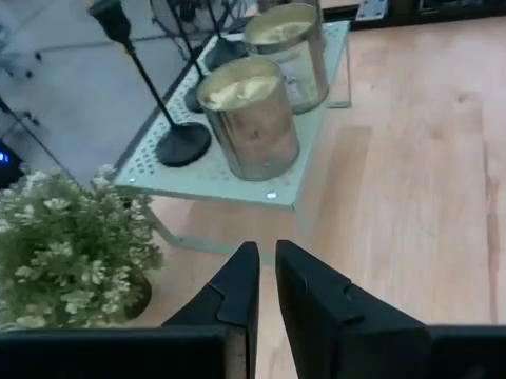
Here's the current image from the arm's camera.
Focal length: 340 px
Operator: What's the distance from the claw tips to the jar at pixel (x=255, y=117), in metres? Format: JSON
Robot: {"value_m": 0.187}
